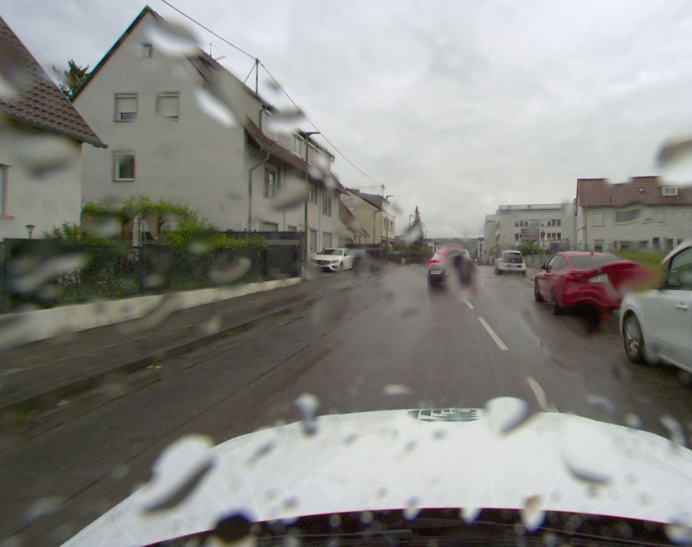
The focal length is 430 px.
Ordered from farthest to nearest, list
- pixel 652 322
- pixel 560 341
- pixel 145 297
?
pixel 145 297, pixel 560 341, pixel 652 322

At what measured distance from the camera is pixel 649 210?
4304cm

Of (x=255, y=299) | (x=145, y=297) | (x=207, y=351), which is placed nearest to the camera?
(x=207, y=351)

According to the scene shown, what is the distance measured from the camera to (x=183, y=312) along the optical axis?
10.8 metres

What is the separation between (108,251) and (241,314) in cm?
333

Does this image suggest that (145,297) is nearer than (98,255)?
Yes

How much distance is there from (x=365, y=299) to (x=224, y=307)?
157 inches

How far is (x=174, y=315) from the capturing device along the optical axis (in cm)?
1050

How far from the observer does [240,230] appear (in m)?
21.5

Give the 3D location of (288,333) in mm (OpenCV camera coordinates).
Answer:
(-998, 1119, 8757)

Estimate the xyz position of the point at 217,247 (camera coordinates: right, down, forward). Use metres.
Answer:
(-3.81, -0.84, 14.57)

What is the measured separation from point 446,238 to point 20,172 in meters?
12.3

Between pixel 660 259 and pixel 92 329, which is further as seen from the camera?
pixel 92 329

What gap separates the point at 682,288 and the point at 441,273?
39.8 feet

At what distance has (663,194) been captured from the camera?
141 ft

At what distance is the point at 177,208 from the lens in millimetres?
18632

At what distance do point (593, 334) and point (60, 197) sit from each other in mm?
13940

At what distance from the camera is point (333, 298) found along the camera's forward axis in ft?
47.3

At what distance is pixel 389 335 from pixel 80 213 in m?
10.6

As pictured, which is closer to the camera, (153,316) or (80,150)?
(153,316)

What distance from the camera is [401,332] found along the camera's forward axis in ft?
25.6

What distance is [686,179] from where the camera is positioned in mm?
44176

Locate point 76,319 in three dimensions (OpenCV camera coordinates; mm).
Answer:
(-4430, 733, 8584)
